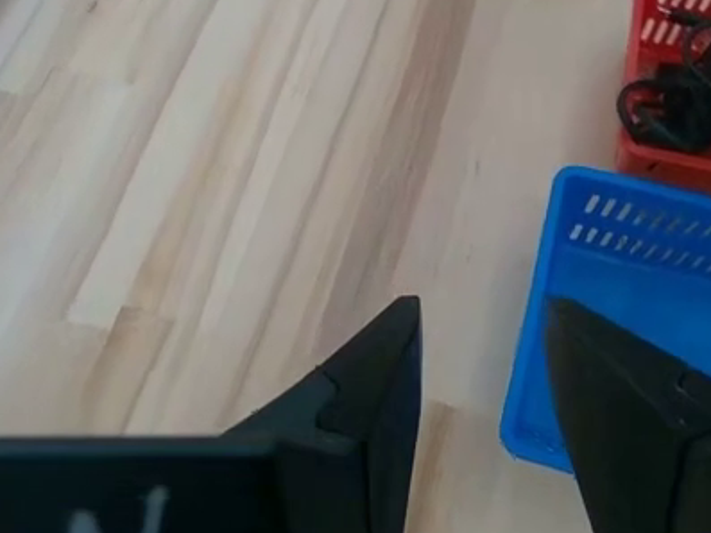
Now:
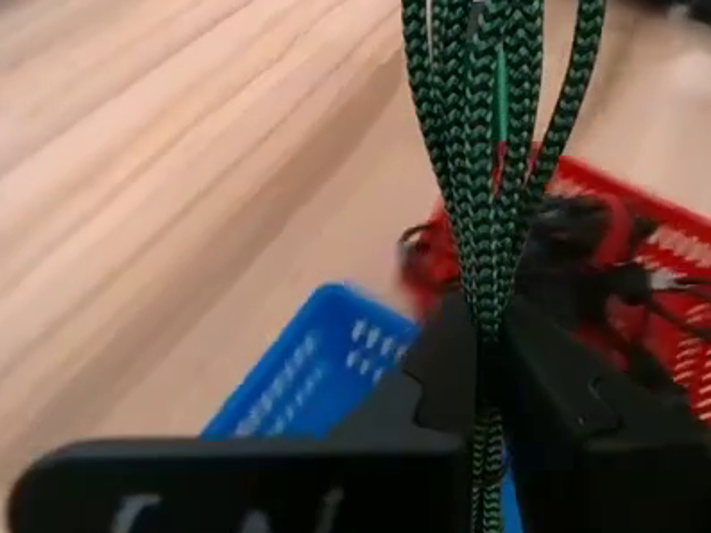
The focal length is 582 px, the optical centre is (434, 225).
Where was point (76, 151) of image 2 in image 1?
[199, 103]
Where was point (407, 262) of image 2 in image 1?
[632, 122]
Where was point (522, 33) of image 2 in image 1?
moved
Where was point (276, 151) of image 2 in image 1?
[396, 42]
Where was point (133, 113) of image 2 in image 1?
[232, 45]
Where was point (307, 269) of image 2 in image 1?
[484, 156]
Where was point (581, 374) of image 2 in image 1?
on the gripper
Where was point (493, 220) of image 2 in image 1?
moved
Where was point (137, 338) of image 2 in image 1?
[361, 271]
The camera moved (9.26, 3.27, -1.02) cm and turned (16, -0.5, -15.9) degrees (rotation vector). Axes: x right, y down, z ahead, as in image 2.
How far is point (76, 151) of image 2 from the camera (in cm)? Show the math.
Same point in image 1: (199, 103)
Lens distortion: small
Without the rotation = (199, 103) rotated by (-16, 0.5, 15.9) degrees = (231, 209)
Disparity in x = 231 - 76 = 155 px
Pixels from centre = 231 - 434 = -203 px
Depth = (focal length * move right - pixels from centre * move ahead) / disparity = (582 * 9.26 - (-203) * (-1.02)) / 155 = (5389.32 - 207.06) / 155 = 5182.26 / 155 = 33.4 cm
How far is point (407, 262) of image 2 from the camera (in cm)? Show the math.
Same point in image 1: (632, 122)
Lens distortion: small
Without the rotation = (632, 122) rotated by (-16, 0.5, 15.9) degrees = (636, 343)
Disparity in x = 636 - 407 = 229 px
Pixels from centre = 636 - 434 = 202 px
Depth = (focal length * move right - pixels from centre * move ahead) / disparity = (582 * 9.26 - 202 * (-1.02)) / 229 = (5389.32 - (-206.04)) / 229 = 5595.36 / 229 = 24.4 cm
